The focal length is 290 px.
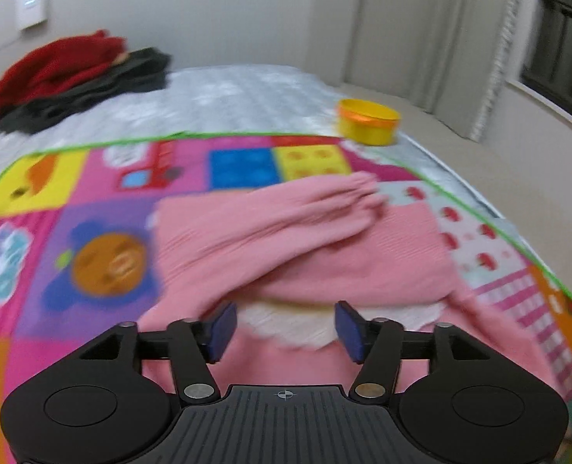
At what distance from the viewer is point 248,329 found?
184mm

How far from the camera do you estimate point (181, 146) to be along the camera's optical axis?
0.38 metres

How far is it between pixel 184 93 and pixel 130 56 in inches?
11.42

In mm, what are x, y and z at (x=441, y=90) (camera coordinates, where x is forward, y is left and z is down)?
(1086, -721, -663)

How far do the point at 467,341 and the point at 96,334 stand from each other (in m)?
0.25

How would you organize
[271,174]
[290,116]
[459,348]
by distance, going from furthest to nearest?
[290,116] → [271,174] → [459,348]

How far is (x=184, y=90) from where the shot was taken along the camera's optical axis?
2.067 ft

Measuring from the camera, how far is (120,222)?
271 millimetres

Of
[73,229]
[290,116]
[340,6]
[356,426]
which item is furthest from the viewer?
[340,6]

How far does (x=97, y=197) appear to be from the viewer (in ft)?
0.96

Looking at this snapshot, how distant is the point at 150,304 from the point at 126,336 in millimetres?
145

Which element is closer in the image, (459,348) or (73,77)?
(459,348)

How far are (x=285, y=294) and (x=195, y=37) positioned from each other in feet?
3.46

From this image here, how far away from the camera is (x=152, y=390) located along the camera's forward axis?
0.184 feet

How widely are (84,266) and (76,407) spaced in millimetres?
232

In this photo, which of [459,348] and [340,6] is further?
[340,6]

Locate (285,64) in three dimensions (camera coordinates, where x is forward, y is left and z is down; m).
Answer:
(1.030, 0.003, -0.678)

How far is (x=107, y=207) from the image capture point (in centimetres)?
28.5

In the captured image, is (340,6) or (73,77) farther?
(340,6)

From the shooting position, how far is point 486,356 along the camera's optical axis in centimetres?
6.6

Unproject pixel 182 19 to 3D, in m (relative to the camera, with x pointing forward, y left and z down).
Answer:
(0.786, 0.371, -0.767)

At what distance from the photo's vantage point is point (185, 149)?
37.2 cm

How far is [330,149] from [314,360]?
0.31 metres
